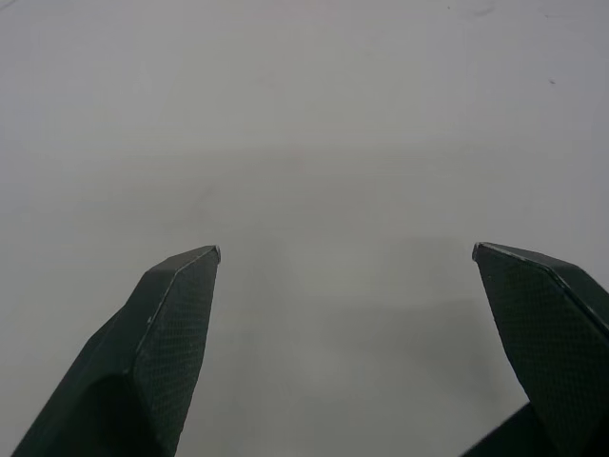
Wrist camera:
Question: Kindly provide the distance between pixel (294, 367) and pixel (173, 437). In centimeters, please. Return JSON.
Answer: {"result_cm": 4.1}

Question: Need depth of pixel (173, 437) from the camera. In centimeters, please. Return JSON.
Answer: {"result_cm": 6.7}

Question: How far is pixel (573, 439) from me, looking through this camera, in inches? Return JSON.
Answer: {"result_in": 2.6}

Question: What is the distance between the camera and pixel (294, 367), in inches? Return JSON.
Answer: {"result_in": 4.0}

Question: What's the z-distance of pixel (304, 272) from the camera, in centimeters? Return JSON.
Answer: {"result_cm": 11.9}

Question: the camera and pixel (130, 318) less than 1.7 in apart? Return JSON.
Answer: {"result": false}

